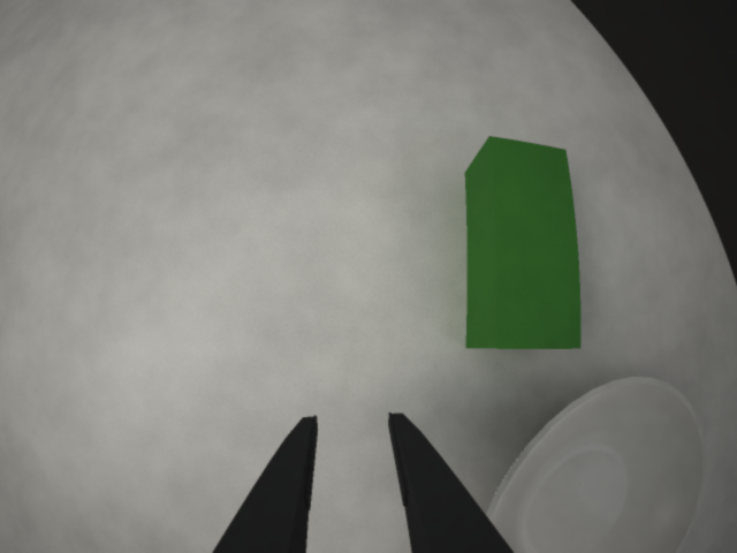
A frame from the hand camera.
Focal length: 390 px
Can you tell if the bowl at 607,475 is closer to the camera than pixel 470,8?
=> yes
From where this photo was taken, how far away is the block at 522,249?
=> The camera is 14.1cm from the block at 522,249.
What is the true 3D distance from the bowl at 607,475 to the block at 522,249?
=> About 13.5cm apart.
